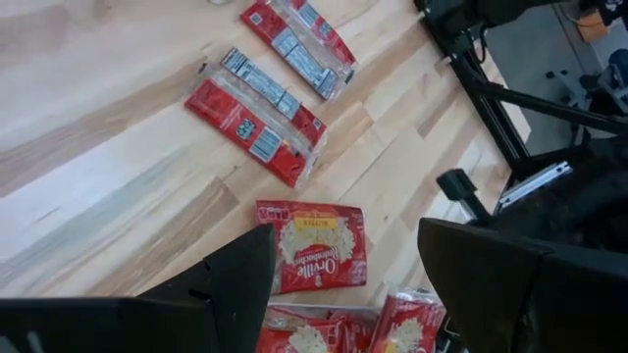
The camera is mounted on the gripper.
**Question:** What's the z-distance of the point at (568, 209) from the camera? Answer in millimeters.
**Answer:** 291 mm

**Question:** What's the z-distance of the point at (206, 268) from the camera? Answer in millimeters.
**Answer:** 71 mm

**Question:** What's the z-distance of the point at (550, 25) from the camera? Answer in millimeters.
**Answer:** 3399 mm

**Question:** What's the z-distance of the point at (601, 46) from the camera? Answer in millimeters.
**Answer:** 3320 mm

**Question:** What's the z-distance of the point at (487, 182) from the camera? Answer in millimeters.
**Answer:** 691 mm

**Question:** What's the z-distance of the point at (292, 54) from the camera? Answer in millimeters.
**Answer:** 433 mm

